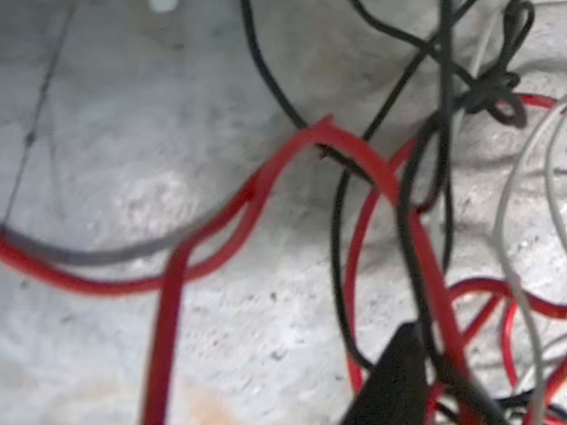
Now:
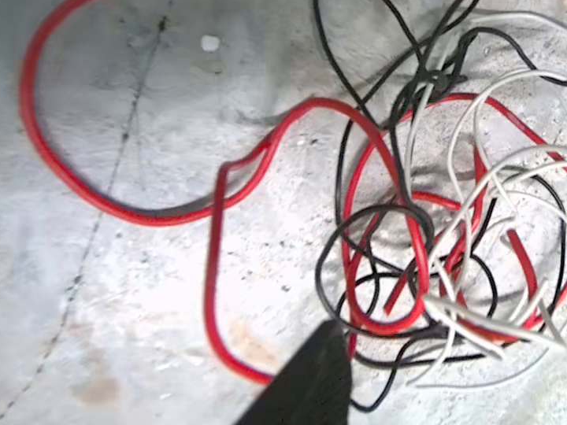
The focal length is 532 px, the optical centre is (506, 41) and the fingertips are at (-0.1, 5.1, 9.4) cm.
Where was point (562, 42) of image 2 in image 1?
out of view
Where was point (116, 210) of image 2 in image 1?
[16, 254]
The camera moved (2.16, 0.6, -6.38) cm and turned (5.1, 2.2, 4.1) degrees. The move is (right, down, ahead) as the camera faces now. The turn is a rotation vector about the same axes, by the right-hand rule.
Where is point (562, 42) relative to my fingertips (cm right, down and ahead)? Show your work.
In image 1: out of view, so can't triangulate
Estimated depth ≈ 21.5 cm
Right of the camera = (x - centre x) * depth / focal length = (562 - 506) * 21.5 / 532 = 2.3 cm
Down from the camera = (y - centre y) * depth / focal length = (42 - 41) * 21.5 / 532 = 0.0 cm
Offset = (right, down, depth) - fingertips = (2.3, 0.0, 21.5) - (-0.1, 5.1, 9.4) = (2.4, -5.1, 12.1) cm
Between the fingers? no
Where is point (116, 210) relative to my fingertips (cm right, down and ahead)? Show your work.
In image 1: (16, 254)
Lens distortion: small
With the camera's turn undone = (16, 254) rotated by (-5.1, -2.2, -4.1) degrees = (-27, 360)
Parallax in y = 360 - 210 = 150 px
Pixels from centre = 360 - 41 = 319 px
Depth = (focal length * move down - pixels from centre * move ahead) / parallax = (532 * 0.6 - 319 * (-6.38)) / 150 = (319.2 - (-2035.22)) / 150 = 2354.42 / 150 = 15.7 cm
Right of the camera ≈ -11.6 cm
Down from the camera ≈ 4.6 cm
Offset = (right, down, depth) - fingertips = (-11.6, 4.6, 15.7) - (-0.1, 5.1, 9.4) = (-11.5, -0.5, 6.3) cm
Between the fingers? no
